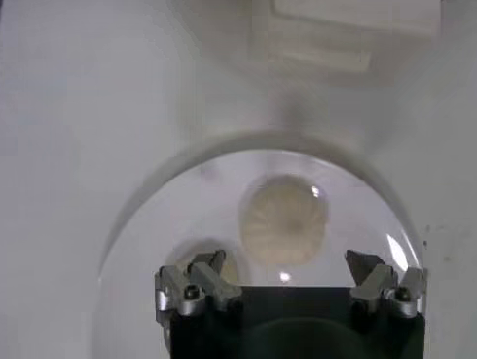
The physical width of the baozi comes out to 3.4 in.
